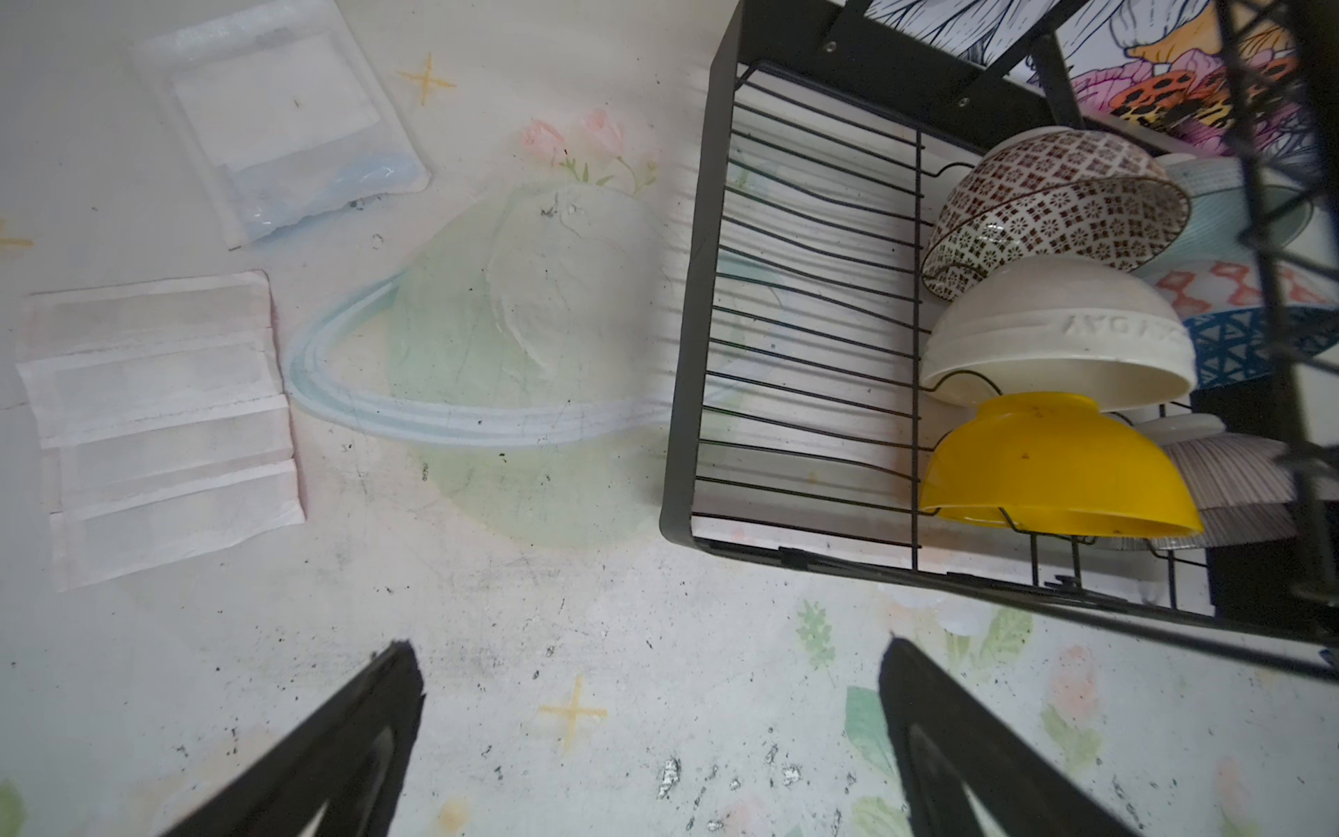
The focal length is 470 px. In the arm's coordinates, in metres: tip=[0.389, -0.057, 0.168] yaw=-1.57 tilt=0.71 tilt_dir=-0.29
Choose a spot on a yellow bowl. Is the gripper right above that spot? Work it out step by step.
Yellow bowl: at (1043, 460)
Going straight down, the gripper lands at: (573, 574)
Gap right in the image ≈ 0.204 m
Gap up in the image ≈ 0.051 m
Image right, in the arm's axes = (cos(yaw), sin(yaw)) = (cos(-1.57), sin(-1.57)) = (0.001, -1.000)
Image up, in the arm's axes = (-sin(yaw), cos(yaw)) = (1.000, 0.001)
Move = gap right × image right + gap up × image up = 0.204 × (0.001, -1.000) + 0.051 × (1.000, 0.001) = (0.051, -0.204) m
Target = tip + move = (0.389, -0.057) + (0.051, -0.204) = (0.440, -0.261) m
Length of the move = √(0.051² + (-0.204)²) = 0.210 m
Lined up (within 0.02 m)? 0.210 ≥ 0.02, so no
